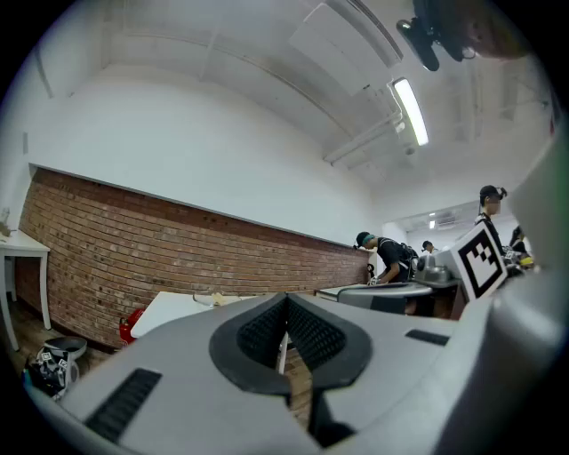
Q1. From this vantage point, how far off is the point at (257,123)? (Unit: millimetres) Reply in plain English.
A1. Seen from the camera, the point at (257,123) lies at a depth of 1432 millimetres.

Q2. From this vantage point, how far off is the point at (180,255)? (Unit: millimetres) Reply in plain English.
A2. Seen from the camera, the point at (180,255) lies at a depth of 928 millimetres.

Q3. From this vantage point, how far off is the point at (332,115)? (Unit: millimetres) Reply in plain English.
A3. Seen from the camera, the point at (332,115) lies at a depth of 1668 millimetres.

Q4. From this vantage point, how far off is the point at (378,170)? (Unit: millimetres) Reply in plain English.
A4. Seen from the camera, the point at (378,170) lies at a depth of 2607 millimetres.

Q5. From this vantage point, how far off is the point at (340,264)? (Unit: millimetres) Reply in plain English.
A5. Seen from the camera, the point at (340,264) lies at a depth of 2101 millimetres.

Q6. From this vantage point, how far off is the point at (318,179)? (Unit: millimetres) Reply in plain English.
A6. Seen from the camera, the point at (318,179) lies at a depth of 1908 millimetres.

